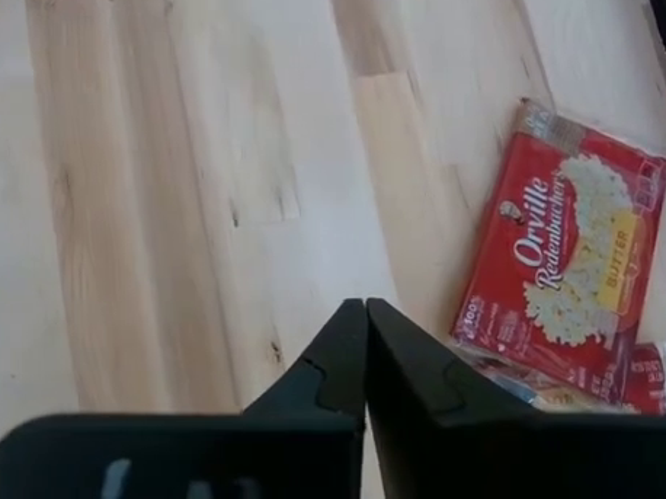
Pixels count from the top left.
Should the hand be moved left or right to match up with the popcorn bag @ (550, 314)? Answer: Right, judging by the image.
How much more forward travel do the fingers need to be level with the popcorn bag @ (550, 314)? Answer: 13.8 cm in the pointing direction.
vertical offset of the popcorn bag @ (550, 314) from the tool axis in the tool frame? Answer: The gripper should go 7.8 cm down.
